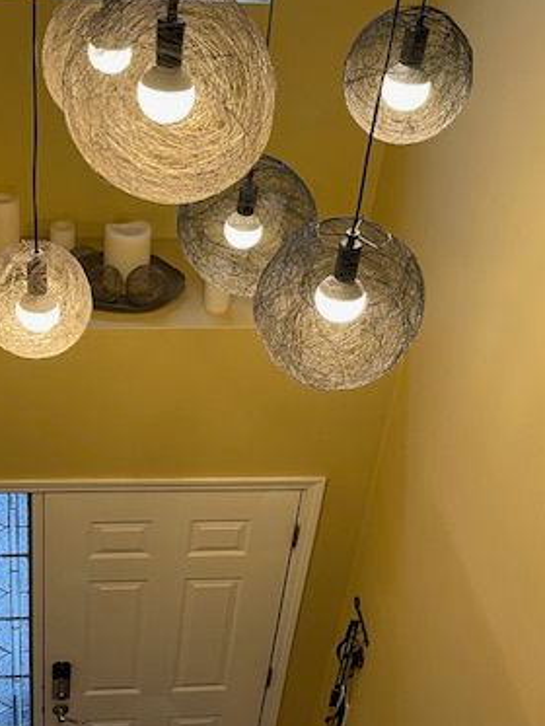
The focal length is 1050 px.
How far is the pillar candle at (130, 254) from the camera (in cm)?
370.9
